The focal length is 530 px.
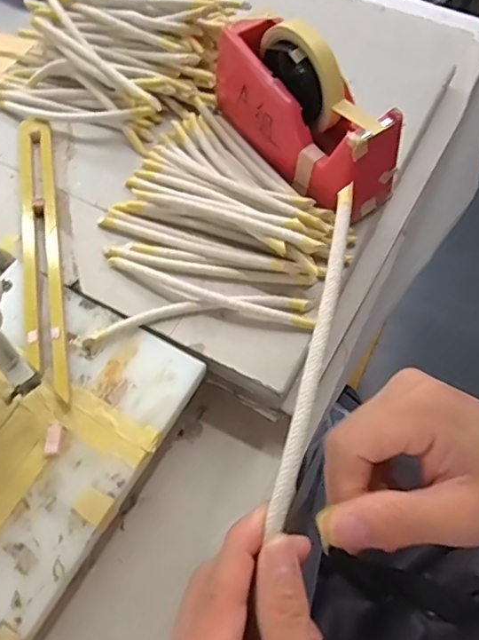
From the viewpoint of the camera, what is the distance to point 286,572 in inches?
9.65

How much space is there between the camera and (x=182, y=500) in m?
0.445

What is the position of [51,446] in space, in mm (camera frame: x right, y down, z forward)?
(-135, 90, 388)

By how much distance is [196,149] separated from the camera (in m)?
0.503

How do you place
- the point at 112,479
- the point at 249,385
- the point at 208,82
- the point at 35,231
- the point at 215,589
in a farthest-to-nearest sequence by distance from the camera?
the point at 208,82
the point at 35,231
the point at 249,385
the point at 112,479
the point at 215,589

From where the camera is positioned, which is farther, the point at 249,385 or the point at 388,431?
the point at 249,385

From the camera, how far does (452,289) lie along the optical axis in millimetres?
1291

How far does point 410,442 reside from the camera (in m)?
0.250

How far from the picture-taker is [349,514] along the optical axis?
24.3 cm

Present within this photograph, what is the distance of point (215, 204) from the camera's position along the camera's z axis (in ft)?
1.502

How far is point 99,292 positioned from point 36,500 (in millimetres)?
169

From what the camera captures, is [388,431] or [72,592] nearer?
[388,431]

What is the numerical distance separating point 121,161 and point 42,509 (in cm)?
32.1

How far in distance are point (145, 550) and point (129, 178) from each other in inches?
12.82

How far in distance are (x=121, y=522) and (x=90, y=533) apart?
0.062 metres

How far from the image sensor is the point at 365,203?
1.571ft

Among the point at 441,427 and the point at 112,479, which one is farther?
the point at 112,479

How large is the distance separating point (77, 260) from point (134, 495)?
204 millimetres

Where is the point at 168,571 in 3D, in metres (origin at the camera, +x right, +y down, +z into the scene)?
(-0.055, 0.191, 0.421)

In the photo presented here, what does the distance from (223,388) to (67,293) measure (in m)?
0.156

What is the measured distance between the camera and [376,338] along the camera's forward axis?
1299 millimetres

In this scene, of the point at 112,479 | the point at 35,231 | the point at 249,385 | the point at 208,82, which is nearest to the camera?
the point at 112,479

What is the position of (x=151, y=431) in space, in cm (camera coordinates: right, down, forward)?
(-6.5, 8.2, 40.0)
